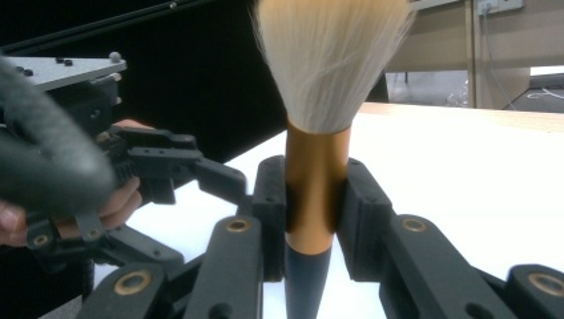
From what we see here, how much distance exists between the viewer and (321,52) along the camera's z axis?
2.47 inches

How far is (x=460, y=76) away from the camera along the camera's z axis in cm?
218.1

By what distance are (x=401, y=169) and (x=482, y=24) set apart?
1447mm

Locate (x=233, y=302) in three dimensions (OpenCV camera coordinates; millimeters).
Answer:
(-8, 23, 46)

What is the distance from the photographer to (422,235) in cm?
6.6

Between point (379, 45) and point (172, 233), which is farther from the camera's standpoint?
point (172, 233)

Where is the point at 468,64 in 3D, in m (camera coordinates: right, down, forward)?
(0.969, -0.491, 1.484)

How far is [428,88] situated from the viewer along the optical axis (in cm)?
230.1

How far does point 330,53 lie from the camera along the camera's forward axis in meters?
0.06

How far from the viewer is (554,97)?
63.56 inches

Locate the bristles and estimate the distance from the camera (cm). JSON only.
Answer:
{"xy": [329, 60], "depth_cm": 6.3}

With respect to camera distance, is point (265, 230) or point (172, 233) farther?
point (172, 233)

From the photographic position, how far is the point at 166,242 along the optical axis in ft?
1.20

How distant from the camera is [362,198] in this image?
74mm

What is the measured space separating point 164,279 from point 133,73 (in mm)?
896

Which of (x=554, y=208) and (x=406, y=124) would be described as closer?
(x=554, y=208)

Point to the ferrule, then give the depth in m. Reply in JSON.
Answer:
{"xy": [318, 180], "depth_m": 0.083}

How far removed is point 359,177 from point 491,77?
1822mm
